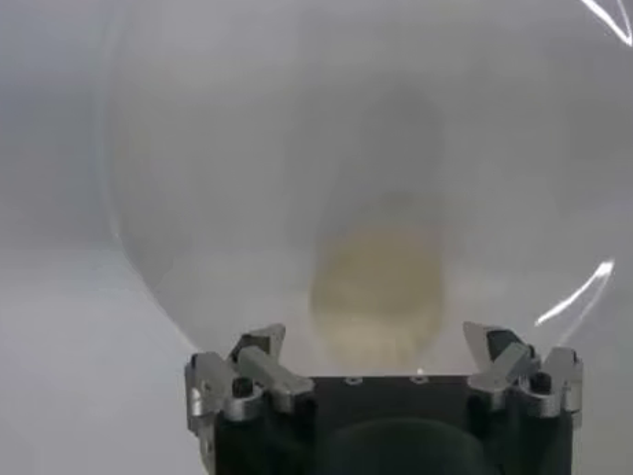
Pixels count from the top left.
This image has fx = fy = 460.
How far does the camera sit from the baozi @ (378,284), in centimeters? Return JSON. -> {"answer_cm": 28}
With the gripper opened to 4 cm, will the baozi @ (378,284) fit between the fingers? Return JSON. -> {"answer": false}
